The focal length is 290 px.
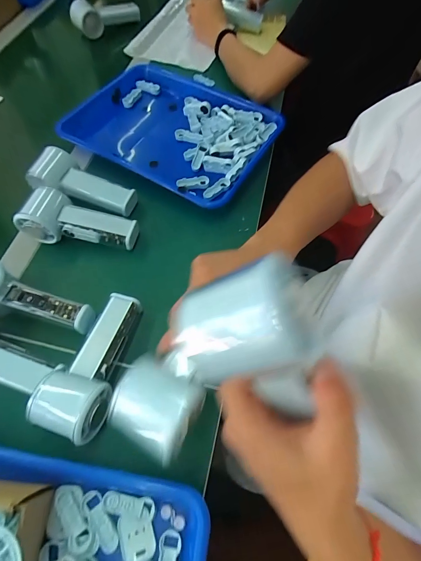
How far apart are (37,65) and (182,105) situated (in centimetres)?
43.7

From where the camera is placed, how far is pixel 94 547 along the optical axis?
0.832 feet

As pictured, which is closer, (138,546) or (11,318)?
(138,546)

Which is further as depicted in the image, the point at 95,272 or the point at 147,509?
the point at 95,272

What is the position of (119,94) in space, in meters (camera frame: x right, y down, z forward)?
(-0.167, -0.339, 0.526)

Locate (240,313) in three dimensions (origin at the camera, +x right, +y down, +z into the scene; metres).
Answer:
(0.015, 0.016, 0.142)

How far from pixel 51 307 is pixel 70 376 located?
85 millimetres

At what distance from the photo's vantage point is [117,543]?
10.13 inches

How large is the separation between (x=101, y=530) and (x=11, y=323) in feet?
0.803

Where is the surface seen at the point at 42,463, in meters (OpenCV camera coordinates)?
(-0.155, 0.170, 0.267)

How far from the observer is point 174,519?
0.267 m

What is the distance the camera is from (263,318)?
0.451ft

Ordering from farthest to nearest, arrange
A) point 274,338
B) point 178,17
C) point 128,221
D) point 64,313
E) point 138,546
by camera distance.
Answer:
point 178,17, point 128,221, point 64,313, point 138,546, point 274,338

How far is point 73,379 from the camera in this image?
0.288 m

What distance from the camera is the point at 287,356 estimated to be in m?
0.135

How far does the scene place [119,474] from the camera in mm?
266

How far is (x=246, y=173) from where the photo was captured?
0.448 m

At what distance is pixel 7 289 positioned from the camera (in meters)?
0.324

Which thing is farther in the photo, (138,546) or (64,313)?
(64,313)

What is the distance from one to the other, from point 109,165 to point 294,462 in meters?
0.445

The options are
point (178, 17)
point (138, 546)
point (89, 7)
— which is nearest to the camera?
point (138, 546)

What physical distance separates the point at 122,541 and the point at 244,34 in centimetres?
88.4

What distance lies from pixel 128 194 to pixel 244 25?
53.1cm
